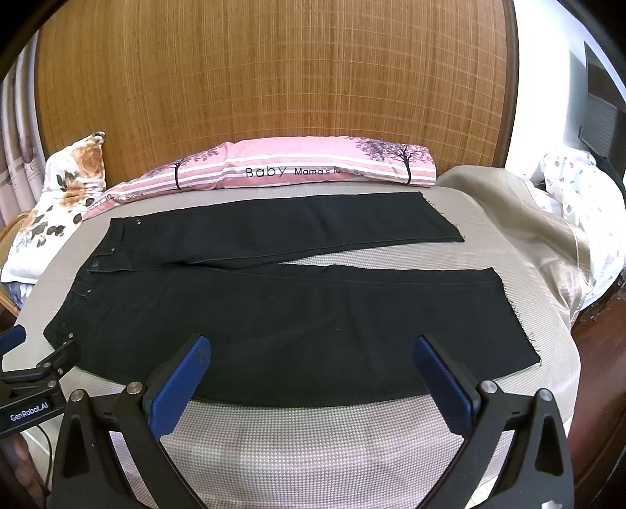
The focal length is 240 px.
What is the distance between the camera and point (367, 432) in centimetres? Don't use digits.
eighteen centimetres

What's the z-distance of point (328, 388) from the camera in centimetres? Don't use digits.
twenty-two centimetres

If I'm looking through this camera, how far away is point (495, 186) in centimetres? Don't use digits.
fifty-two centimetres

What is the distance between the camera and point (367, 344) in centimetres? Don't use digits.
twenty-five centimetres

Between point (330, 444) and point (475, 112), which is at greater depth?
point (475, 112)

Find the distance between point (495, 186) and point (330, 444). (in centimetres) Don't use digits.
seventy-three centimetres

